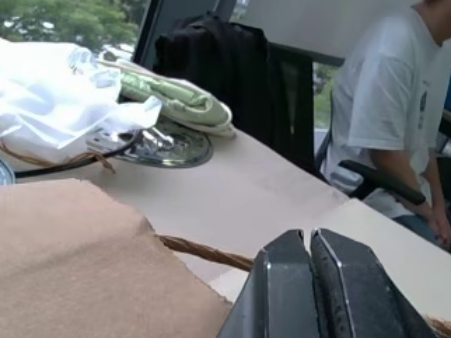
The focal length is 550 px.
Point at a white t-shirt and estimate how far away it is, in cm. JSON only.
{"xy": [384, 112], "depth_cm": 119.8}
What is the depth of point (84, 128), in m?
0.461
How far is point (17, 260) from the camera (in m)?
0.126
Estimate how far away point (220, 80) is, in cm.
92.2
